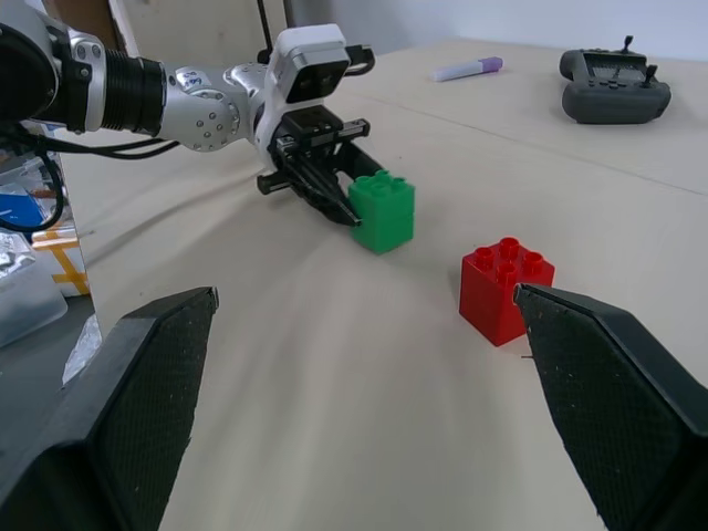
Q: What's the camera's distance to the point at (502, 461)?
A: 168 mm.
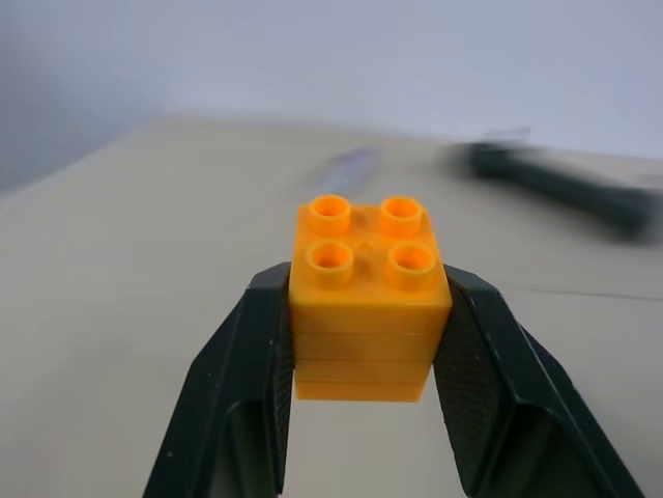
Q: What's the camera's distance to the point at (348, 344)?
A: 85 mm.
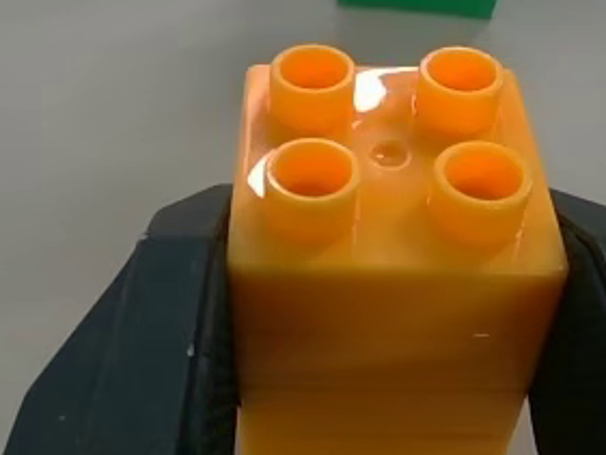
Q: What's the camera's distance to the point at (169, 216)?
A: 87 mm.
